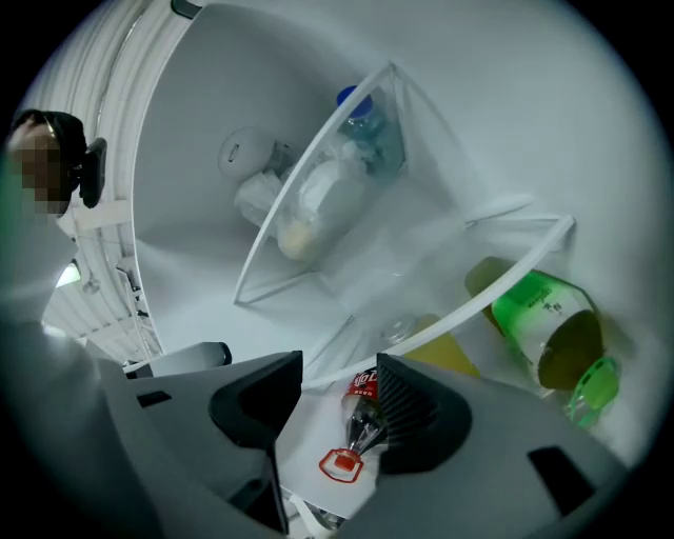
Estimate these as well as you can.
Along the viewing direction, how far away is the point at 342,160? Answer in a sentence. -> The point at 342,160 is at a depth of 0.196 m.
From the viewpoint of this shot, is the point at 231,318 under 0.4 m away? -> yes
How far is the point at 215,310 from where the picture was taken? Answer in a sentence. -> From the lens, the point at 215,310 is about 0.239 m away.
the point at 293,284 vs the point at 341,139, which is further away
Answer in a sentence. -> For the point at 293,284 versus the point at 341,139, the deeper object is the point at 293,284.
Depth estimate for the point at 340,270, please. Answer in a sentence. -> The point at 340,270 is at a depth of 0.463 m.
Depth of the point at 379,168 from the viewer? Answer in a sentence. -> Seen from the camera, the point at 379,168 lies at a depth of 0.265 m.
